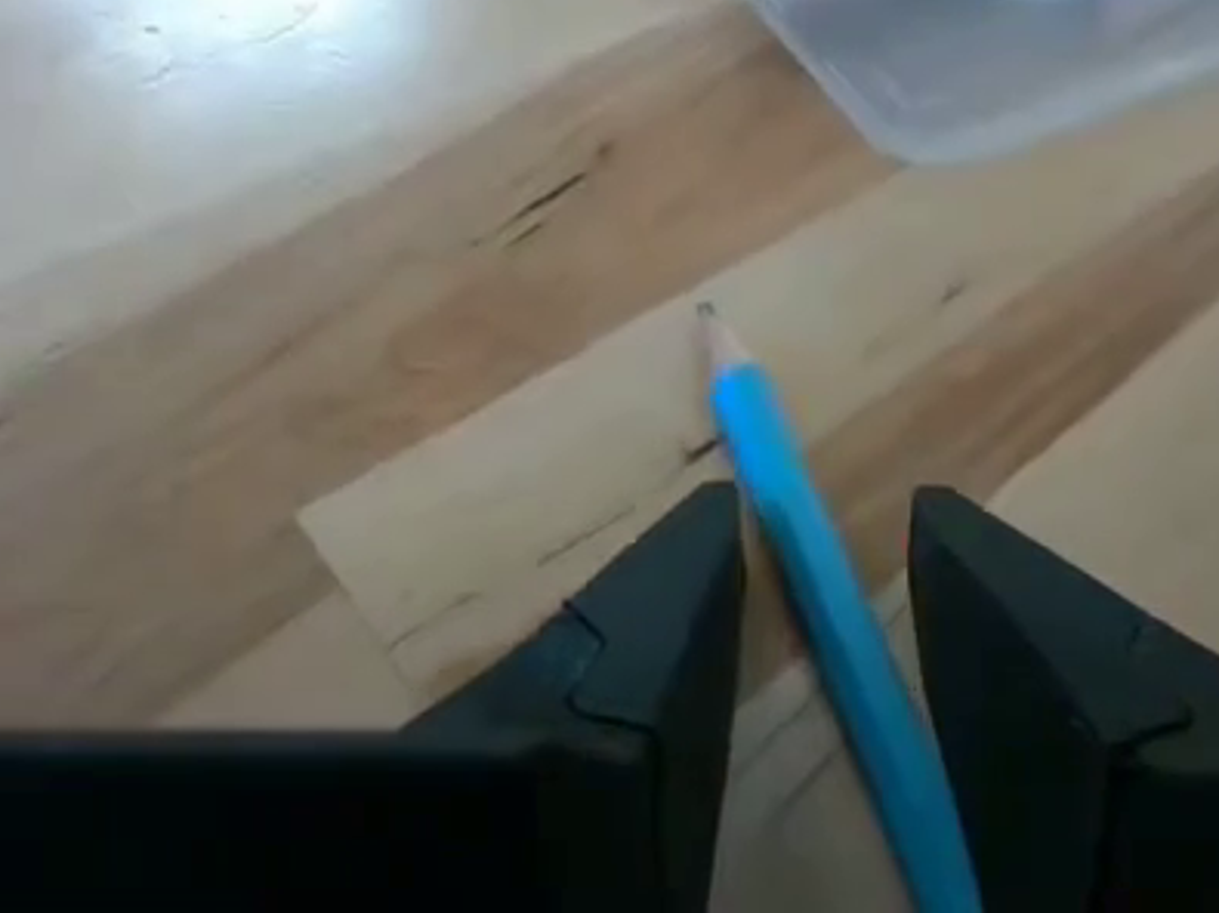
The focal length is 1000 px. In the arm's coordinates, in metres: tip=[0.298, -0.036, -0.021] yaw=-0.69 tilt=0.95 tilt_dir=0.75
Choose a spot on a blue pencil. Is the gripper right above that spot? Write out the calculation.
Blue pencil: at (890, 738)
Going straight down, the gripper lands at: (833, 540)
Offset right in the picture ≈ 0.001 m
Offset up in the picture ≈ -0.024 m
Picture right, in the arm's axes = (cos(yaw), sin(yaw)) = (cos(-0.69), sin(-0.69)) = (0.771, -0.637)
Picture up, in the arm's axes = (-sin(yaw), cos(yaw)) = (0.637, 0.771)
Move = offset right × picture right + offset up × picture up = 0.001 × (0.771, -0.637) + (-0.024) × (0.637, 0.771) = (-0.015, -0.019) m
New position = tip + move = (0.298, -0.036) + (-0.015, -0.019) = (0.283, -0.055) m
Distance to move = √((-0.015)² + (-0.019)²) = 0.024 m
Lined up (within 0.02 m)? 0.024 ≥ 0.02, so no
